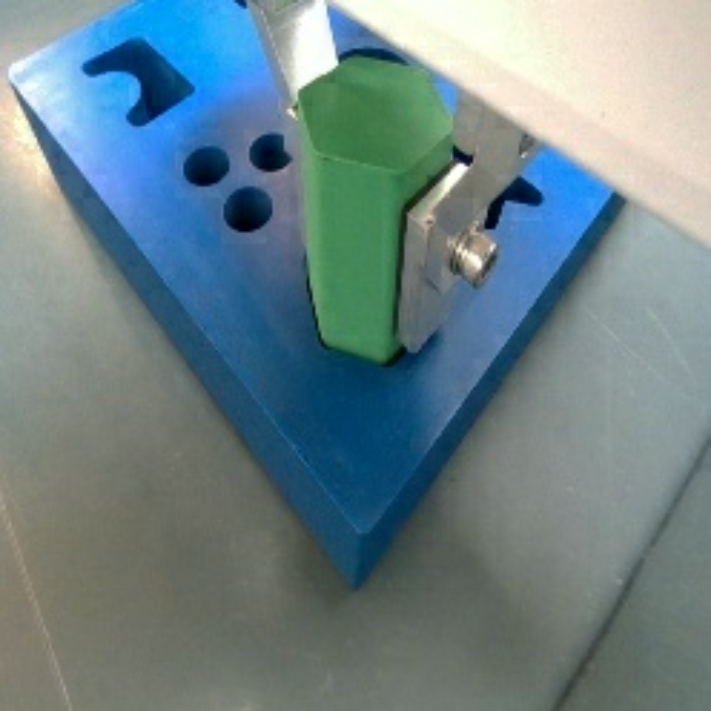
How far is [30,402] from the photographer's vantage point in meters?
0.18

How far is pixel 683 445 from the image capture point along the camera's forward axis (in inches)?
7.37

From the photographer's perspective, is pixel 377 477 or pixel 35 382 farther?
pixel 35 382

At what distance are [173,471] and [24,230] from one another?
13.7 cm

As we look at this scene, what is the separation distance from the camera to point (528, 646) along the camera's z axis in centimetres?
15.3

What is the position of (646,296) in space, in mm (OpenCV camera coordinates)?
(144, -22, 221)

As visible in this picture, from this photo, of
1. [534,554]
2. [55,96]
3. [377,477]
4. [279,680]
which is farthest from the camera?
[55,96]

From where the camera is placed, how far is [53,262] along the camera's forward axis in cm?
21.6

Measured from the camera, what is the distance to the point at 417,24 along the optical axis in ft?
0.25

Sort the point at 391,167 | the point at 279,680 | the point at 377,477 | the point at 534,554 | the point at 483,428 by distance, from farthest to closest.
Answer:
the point at 483,428, the point at 534,554, the point at 279,680, the point at 377,477, the point at 391,167

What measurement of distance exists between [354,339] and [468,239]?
4.2 cm

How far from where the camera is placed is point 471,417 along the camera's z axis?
15.7 centimetres

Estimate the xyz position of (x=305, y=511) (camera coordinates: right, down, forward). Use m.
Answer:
(-0.017, 0.040, 0.151)

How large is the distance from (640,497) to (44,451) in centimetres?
23.8

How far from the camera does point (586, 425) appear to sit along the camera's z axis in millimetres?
190

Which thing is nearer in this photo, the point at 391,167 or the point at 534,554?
the point at 391,167

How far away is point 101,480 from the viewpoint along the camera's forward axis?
172mm

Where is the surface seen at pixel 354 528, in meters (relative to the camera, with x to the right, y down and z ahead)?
(0.000, 0.035, 0.120)

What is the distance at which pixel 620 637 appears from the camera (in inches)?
5.89

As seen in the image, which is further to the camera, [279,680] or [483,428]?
[483,428]

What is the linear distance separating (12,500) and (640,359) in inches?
10.52

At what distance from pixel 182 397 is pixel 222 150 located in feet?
0.26
